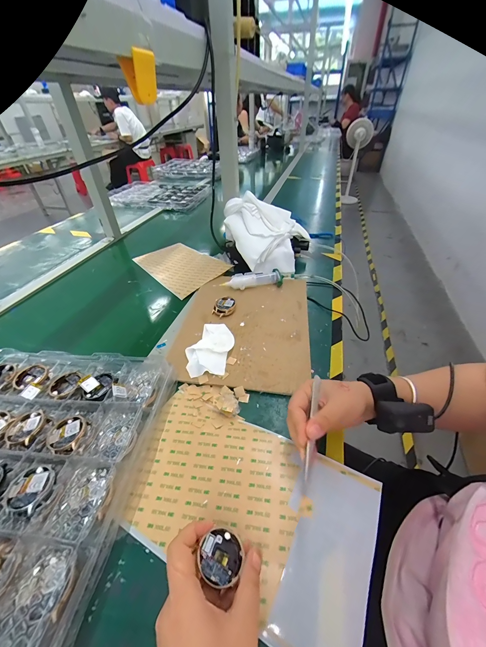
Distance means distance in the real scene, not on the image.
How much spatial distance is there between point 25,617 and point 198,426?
21.0 centimetres

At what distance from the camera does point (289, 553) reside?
0.26m

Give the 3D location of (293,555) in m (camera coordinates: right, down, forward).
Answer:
(0.051, 0.234, 0.259)

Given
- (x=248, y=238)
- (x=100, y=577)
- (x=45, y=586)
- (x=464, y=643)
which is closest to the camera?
(x=464, y=643)

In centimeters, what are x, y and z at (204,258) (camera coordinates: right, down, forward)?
(-11.5, -19.3, 75.7)

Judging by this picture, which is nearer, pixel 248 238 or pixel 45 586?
pixel 45 586

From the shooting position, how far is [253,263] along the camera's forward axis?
0.62m

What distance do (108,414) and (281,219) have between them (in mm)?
587

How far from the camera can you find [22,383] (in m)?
0.39

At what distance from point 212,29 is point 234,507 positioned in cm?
81.5

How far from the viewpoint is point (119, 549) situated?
268 millimetres

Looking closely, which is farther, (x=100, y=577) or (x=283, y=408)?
(x=283, y=408)

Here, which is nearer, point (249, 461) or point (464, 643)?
point (464, 643)

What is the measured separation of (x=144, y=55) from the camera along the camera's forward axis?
34.3cm

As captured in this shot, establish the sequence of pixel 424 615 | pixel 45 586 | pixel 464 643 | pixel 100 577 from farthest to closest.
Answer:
pixel 424 615, pixel 100 577, pixel 45 586, pixel 464 643

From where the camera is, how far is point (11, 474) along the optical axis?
0.985 feet

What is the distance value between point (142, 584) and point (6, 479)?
0.643 ft

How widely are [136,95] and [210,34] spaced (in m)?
0.30

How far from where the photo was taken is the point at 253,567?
0.23m

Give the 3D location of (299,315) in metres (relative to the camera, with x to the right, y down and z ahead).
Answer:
(0.119, -0.016, 0.536)

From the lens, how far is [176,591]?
0.660ft

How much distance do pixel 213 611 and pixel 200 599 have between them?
0.01 meters

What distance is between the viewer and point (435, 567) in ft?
0.91
